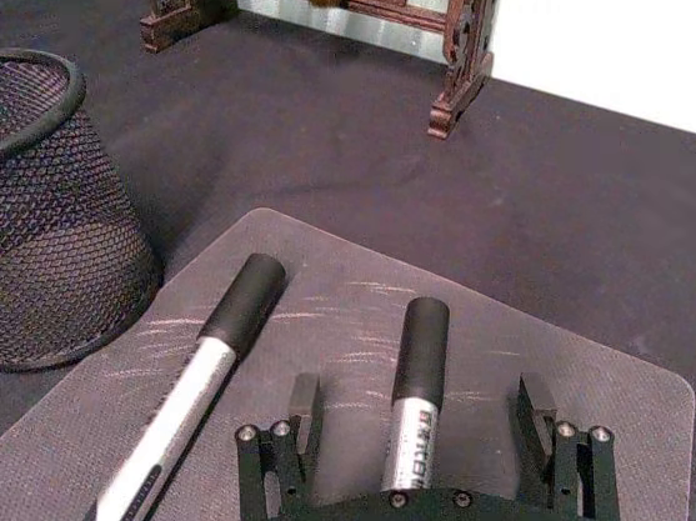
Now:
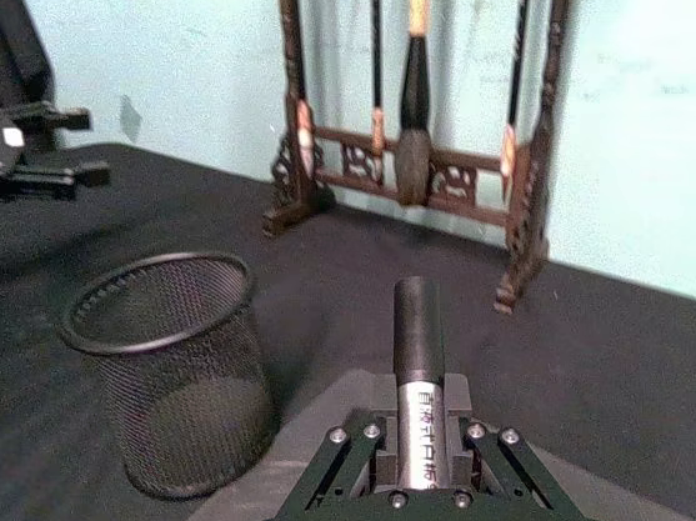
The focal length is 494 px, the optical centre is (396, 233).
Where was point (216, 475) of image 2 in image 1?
[79, 341]
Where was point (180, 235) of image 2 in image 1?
[30, 49]
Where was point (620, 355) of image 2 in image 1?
[565, 183]
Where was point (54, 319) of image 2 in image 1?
out of view
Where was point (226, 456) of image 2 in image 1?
[91, 318]
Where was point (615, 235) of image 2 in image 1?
[570, 45]
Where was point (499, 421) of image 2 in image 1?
[427, 260]
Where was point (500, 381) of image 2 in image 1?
[430, 216]
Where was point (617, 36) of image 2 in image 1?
out of view
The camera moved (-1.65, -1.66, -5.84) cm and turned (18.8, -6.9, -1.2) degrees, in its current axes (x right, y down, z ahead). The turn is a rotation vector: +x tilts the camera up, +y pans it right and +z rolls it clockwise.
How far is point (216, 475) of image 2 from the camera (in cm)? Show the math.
Same point in image 1: (79, 341)
Lens distortion: small
Without the rotation = (79, 341) rotated by (-18.8, 6.9, 1.2) degrees = (119, 509)
Shift in x = 119 − 216 = -97 px
Pixels from centre = 119 − 396 = -277 px
Depth = (focal length × move right − pixels from centre × move ahead) / shift = (494 × (-1.65) − (-277) × (-5.84)) / (-97) = (-815.1 − 1617.68) / (-97) = -2432.78 / (-97) = 25.1 cm
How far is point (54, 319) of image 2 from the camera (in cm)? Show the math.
Same point in image 1: out of view, so can't triangulate
Estimated depth ≈ 37.8 cm
